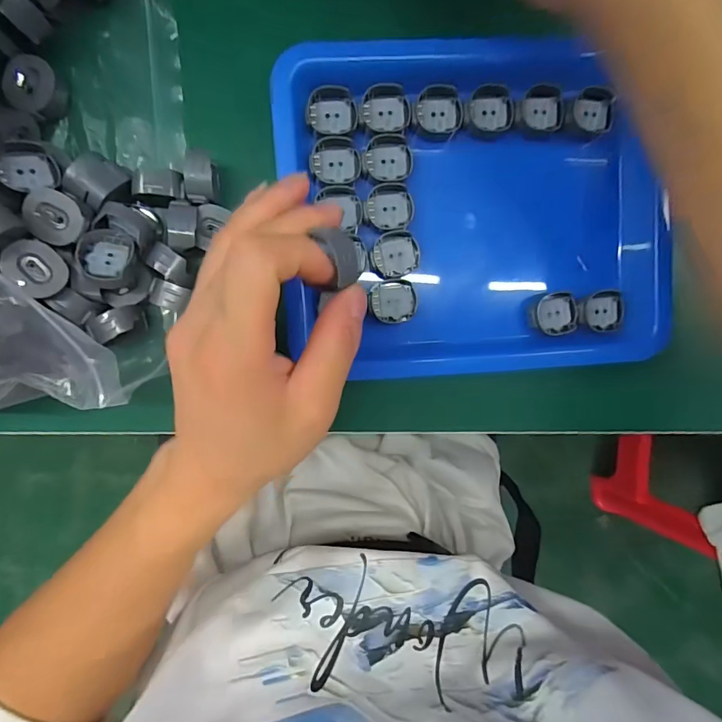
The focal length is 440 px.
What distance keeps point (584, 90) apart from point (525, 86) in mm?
34

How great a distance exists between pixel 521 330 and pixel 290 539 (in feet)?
0.713

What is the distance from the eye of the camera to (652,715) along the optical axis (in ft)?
0.599

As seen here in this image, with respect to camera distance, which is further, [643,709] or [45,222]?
[45,222]

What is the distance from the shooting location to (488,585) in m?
0.267

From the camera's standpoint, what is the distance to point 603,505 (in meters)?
0.993

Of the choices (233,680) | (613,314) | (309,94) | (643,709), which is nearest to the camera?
(643,709)

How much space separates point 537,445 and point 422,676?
3.077 ft

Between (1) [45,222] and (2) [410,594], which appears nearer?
(1) [45,222]

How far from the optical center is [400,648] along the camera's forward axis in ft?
0.789

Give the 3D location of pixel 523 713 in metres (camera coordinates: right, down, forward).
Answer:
(0.077, 0.166, 0.208)

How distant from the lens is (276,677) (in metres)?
0.217

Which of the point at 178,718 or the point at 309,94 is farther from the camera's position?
the point at 309,94

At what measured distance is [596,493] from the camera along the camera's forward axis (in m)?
1.006

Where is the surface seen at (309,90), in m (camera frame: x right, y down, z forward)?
(-0.027, -0.144, 0.236)

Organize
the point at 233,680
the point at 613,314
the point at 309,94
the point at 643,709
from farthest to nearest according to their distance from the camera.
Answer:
the point at 613,314, the point at 309,94, the point at 233,680, the point at 643,709

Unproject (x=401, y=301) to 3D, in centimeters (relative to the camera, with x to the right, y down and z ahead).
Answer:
(2.4, -3.5, 26.3)

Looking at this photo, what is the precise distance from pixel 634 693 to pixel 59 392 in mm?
292

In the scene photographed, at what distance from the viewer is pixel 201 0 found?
24.6cm

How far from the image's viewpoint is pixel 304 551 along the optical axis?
26.8cm

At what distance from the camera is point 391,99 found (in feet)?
0.819

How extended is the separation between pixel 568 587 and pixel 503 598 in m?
0.999

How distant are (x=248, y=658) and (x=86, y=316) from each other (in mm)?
196
